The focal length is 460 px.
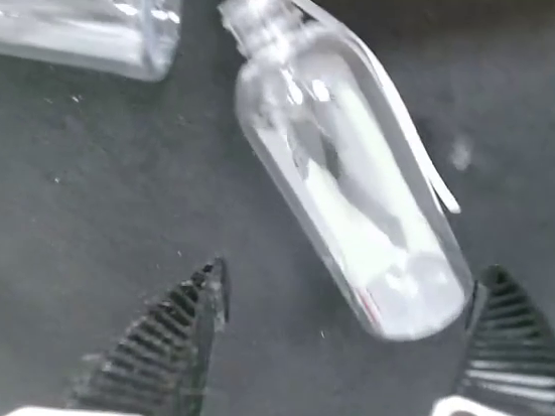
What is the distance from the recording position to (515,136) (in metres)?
0.161

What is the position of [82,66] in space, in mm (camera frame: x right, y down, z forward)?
(-67, -48, 155)

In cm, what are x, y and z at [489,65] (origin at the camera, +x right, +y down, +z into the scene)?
(6.8, -4.6, 15.1)

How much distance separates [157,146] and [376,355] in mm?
131

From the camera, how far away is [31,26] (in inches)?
4.43

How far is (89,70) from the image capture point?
0.510ft

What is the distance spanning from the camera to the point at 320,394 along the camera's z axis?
0.713 ft

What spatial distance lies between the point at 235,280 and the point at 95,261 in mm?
60

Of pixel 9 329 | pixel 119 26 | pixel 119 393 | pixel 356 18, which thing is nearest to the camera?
pixel 119 393

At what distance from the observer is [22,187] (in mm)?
177

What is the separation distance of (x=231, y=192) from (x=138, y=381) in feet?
0.315

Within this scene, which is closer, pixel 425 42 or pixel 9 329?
pixel 425 42

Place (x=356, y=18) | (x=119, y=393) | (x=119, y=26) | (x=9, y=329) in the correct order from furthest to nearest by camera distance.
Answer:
(x=9, y=329), (x=356, y=18), (x=119, y=26), (x=119, y=393)

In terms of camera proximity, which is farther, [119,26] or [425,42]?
[425,42]

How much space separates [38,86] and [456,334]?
19.2 cm

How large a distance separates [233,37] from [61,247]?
111 millimetres

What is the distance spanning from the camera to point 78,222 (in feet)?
0.599

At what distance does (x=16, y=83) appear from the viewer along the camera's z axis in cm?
15.8

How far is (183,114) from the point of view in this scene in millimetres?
161

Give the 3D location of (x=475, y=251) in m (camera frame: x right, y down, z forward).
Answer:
(0.078, 0.017, 0.181)

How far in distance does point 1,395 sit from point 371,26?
244 mm

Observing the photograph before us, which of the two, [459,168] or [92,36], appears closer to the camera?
[92,36]

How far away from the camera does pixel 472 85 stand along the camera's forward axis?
0.503 ft
